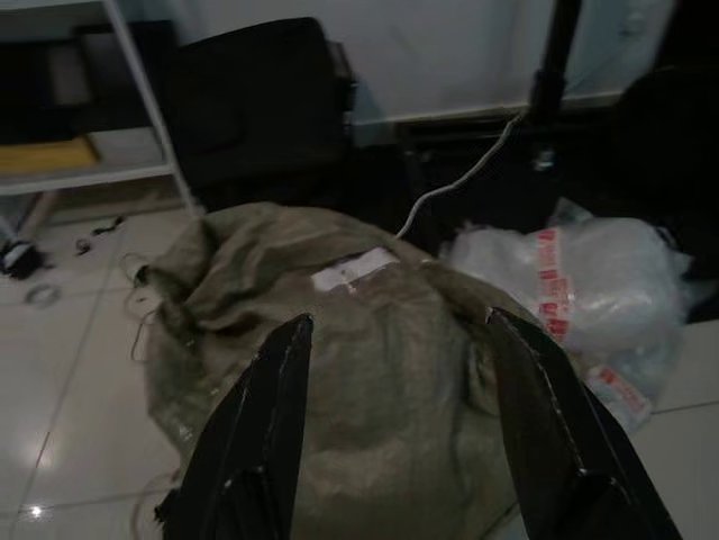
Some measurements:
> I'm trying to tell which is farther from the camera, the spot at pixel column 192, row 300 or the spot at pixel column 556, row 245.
spot at pixel column 556, row 245
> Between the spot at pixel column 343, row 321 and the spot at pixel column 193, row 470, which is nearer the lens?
spot at pixel column 193, row 470
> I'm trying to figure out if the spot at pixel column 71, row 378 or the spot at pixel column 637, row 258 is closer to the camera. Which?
spot at pixel column 637, row 258
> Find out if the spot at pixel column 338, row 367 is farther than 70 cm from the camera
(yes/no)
No.
